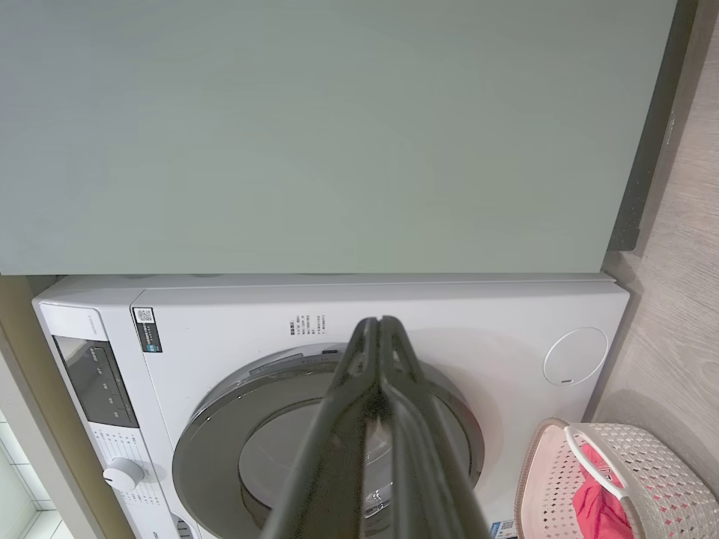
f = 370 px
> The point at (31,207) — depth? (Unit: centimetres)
44.2
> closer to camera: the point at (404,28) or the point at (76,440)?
point at (404,28)
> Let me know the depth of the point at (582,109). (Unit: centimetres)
45.8
